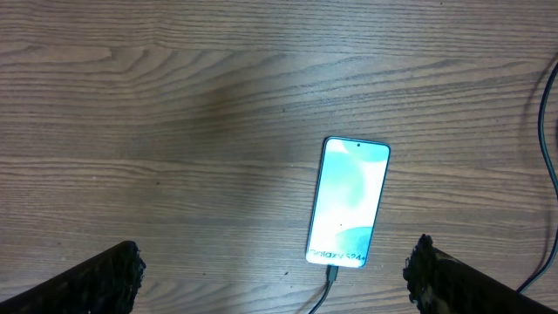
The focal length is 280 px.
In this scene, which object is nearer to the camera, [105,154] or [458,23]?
[458,23]

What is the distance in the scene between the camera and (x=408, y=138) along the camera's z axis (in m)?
0.323

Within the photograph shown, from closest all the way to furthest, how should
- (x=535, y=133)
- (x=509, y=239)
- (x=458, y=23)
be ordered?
(x=458, y=23)
(x=535, y=133)
(x=509, y=239)

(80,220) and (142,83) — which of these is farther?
(80,220)

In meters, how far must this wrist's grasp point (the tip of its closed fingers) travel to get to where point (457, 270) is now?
0.053

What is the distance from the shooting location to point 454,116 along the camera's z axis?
0.318m

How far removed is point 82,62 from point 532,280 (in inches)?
23.74

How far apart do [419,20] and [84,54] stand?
0.358 metres

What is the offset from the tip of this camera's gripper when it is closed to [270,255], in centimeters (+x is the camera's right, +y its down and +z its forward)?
(-1.0, 9.0, 26.1)

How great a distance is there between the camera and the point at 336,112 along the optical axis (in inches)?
12.44

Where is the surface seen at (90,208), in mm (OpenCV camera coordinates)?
(-229, 62, 340)

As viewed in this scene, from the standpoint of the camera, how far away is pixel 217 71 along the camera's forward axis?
12.02 inches

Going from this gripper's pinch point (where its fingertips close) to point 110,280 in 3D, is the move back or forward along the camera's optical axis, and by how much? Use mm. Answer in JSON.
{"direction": "back", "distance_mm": 17}

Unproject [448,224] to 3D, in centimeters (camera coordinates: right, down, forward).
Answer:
(20.9, 8.3, 34.8)

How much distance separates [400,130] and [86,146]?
35.9 cm

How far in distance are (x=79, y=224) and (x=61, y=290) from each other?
348 millimetres

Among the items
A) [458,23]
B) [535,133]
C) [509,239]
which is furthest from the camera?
[509,239]

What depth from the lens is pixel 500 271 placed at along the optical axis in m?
0.365

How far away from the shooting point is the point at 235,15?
11.52 inches

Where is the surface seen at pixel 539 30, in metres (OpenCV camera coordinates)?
(0.275, -0.135, 0.298)

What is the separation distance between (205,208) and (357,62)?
24.1 cm

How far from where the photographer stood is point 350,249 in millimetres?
345

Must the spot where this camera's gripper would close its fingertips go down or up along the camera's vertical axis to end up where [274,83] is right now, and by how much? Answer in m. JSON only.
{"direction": "up", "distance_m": 0.114}

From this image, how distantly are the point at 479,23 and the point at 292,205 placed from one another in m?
0.283

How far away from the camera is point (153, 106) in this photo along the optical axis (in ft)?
1.027

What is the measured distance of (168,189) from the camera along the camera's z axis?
33.5 cm
